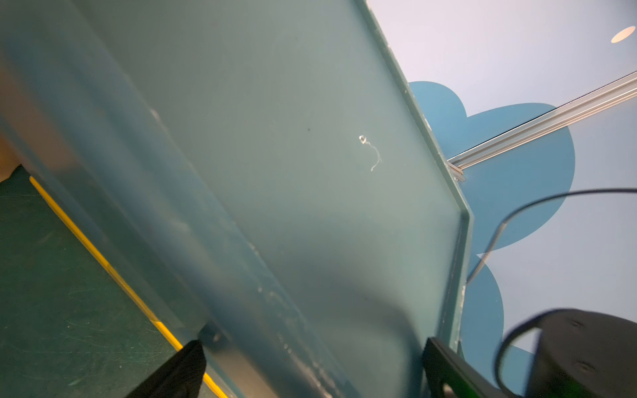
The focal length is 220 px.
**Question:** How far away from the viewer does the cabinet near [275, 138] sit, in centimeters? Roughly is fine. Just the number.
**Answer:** 7

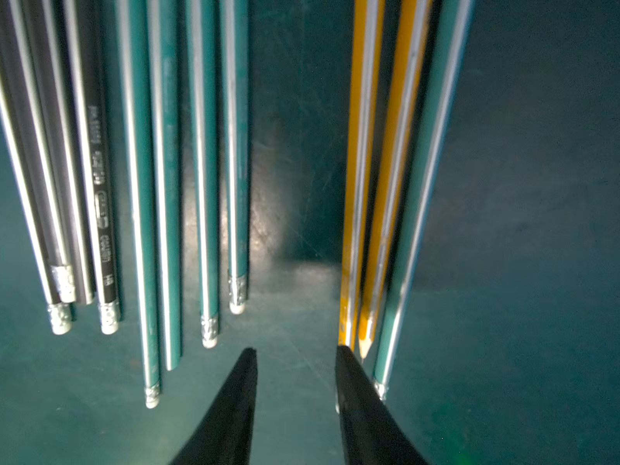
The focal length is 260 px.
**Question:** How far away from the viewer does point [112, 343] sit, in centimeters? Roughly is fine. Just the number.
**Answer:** 13

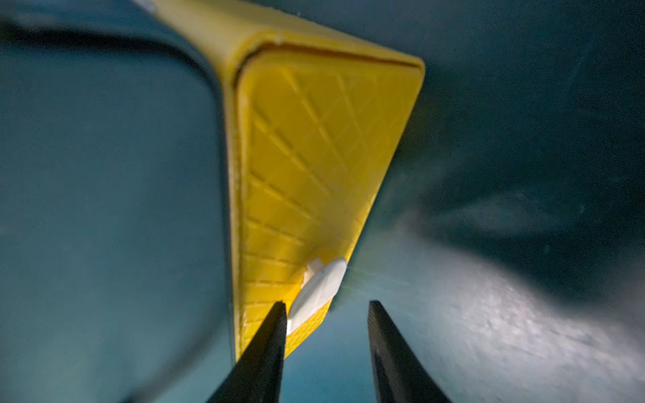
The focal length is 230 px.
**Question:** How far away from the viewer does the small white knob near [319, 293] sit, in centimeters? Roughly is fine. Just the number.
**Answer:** 10

